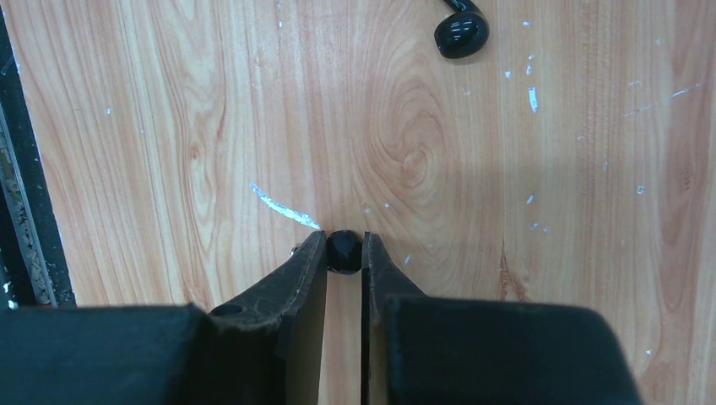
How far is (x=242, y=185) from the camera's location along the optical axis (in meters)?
0.154

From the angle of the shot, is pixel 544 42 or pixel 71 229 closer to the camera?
pixel 544 42

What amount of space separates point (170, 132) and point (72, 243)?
7.5cm

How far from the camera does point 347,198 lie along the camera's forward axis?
0.492ft

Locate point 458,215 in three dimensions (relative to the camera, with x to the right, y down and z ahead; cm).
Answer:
(4.2, 0.6, 14.6)

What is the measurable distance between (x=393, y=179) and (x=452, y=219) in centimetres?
2.9

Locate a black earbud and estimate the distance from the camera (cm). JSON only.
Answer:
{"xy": [344, 252], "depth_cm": 14.8}

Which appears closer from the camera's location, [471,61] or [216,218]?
[471,61]

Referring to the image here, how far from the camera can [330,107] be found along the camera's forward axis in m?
0.143

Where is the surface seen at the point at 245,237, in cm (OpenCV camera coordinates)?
(-4.8, 1.6, 15.8)

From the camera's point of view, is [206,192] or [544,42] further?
[206,192]

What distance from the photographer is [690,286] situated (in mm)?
142

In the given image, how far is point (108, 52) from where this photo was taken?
0.149 m

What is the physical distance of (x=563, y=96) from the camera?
5.25 inches

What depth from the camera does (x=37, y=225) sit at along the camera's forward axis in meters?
0.174

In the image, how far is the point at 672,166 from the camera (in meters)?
0.134

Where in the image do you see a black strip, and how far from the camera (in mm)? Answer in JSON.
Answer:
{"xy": [20, 170], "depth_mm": 169}

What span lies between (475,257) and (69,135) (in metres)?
0.183

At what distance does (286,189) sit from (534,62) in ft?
0.351
